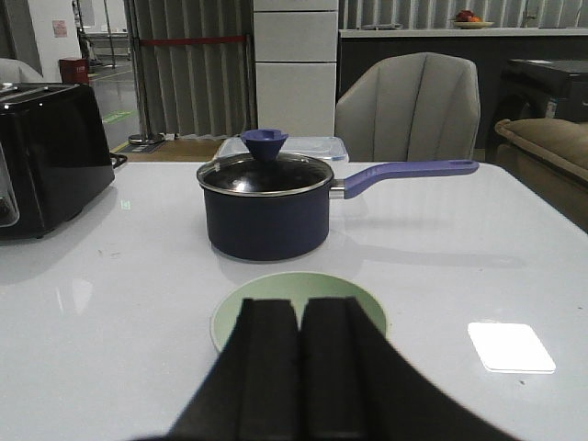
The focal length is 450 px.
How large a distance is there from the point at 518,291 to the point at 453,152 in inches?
39.69

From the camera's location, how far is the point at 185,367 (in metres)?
0.380

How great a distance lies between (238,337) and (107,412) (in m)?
0.296

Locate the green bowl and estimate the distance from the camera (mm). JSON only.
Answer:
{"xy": [299, 290], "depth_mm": 412}

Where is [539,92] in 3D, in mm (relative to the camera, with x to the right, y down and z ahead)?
(995, -470, 1826)

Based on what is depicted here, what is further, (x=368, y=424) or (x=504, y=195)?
(x=504, y=195)

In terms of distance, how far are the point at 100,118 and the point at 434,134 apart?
110.5 cm

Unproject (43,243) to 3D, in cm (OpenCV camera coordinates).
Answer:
(-32.1, 4.4, 59.3)

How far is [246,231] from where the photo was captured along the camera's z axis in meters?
0.528

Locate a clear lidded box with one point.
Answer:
(286, 146)

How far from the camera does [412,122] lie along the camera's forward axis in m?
1.574

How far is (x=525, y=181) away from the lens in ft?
4.946

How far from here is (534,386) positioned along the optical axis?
0.358m

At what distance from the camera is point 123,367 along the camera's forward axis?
382mm

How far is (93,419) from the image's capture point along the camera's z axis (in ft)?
1.089

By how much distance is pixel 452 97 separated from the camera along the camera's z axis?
1.450 meters

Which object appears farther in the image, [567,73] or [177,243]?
[567,73]

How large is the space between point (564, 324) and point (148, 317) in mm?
398

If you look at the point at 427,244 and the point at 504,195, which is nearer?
the point at 427,244
